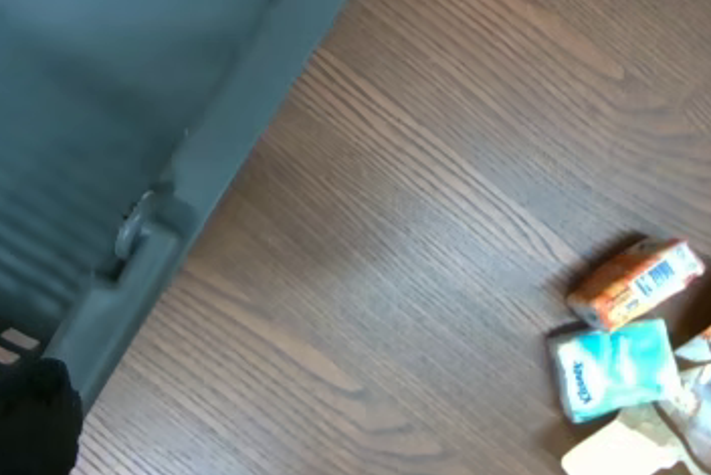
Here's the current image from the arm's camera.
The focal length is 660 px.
the green packet longest visible dimension - 77mm.
width of the green packet in scene - 48mm.
